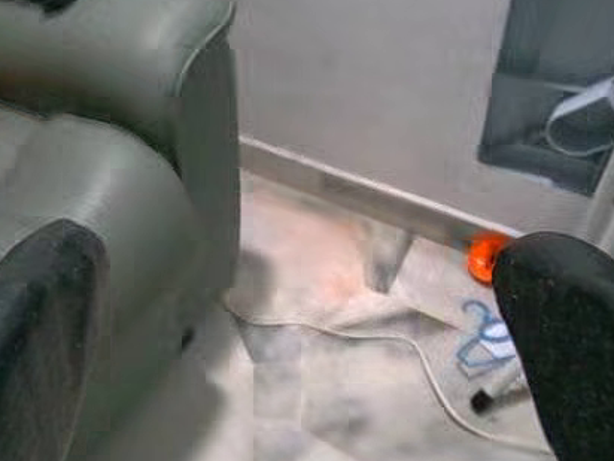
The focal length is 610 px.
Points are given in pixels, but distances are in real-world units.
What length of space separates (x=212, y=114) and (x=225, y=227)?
20.8cm

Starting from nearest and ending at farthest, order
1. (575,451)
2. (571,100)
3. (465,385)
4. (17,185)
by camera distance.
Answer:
(575,451)
(17,185)
(571,100)
(465,385)

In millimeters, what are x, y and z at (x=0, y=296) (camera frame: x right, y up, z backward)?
(-37, -8, -70)

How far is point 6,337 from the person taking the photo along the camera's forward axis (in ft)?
0.208

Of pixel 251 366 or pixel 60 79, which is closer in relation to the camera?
pixel 60 79

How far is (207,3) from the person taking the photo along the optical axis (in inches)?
30.93

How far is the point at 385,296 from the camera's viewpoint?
3.880ft

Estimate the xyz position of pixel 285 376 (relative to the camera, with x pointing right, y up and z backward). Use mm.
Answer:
(-38, -249, -1041)

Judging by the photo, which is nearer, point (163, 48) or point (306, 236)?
point (163, 48)

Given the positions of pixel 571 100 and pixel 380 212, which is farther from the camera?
pixel 380 212

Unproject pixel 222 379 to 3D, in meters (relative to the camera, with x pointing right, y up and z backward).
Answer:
(-0.145, -0.255, -1.033)

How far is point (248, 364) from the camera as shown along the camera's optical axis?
105.5 cm

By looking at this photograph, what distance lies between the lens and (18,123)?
83.5 cm

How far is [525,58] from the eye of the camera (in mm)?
860

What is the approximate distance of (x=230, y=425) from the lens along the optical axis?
970 millimetres

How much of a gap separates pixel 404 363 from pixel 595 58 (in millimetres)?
561

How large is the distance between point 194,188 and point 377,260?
52.2 centimetres

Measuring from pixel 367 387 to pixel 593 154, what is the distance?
0.501 meters

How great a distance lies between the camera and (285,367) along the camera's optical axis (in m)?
1.056

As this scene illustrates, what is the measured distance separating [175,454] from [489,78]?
0.793 metres

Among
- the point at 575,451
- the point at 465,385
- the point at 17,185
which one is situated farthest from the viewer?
the point at 465,385

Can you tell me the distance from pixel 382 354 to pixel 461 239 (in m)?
0.317

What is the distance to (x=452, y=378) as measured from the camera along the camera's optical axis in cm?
105.0
